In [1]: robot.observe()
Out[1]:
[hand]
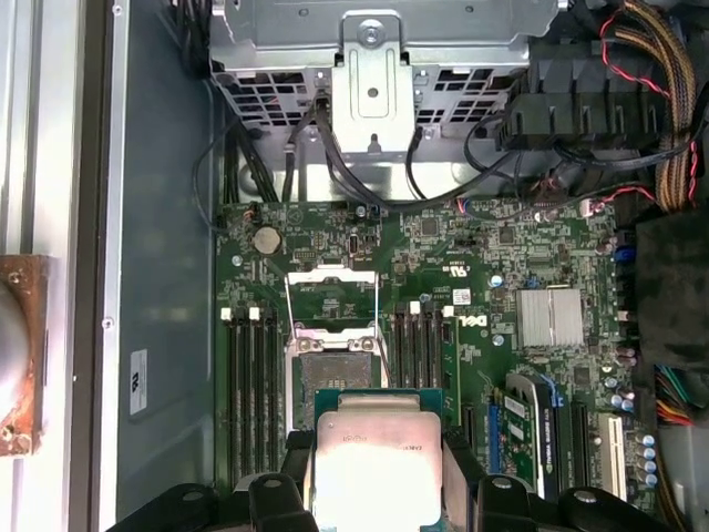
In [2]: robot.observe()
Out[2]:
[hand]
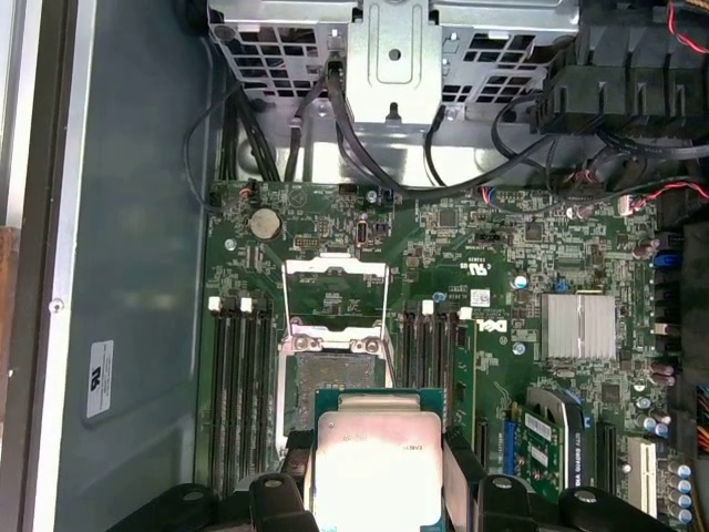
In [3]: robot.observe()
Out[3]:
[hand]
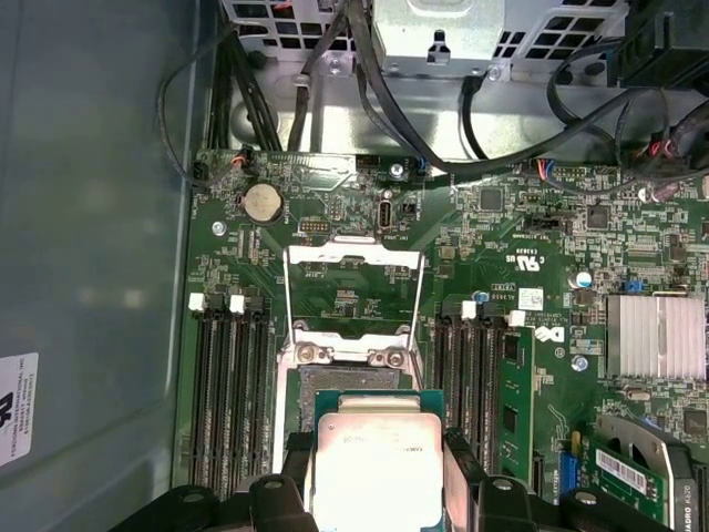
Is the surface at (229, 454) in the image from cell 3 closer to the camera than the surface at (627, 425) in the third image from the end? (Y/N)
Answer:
Y.
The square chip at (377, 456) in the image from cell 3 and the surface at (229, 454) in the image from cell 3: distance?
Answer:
4.5 in.
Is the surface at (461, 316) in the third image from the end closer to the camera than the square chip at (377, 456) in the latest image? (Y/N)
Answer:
N.
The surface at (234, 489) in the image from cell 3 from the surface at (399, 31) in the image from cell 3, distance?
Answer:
8.8 in.
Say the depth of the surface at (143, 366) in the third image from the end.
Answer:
8.8 in.
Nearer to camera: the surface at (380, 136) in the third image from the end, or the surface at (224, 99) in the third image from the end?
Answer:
The surface at (380, 136) in the third image from the end.
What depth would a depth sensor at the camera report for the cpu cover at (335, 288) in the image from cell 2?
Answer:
11.6 in.
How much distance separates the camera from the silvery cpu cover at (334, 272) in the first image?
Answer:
11.2 in.
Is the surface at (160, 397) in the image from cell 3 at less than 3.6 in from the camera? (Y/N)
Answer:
N.
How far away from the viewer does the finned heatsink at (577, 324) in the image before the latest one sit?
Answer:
11.0 in.
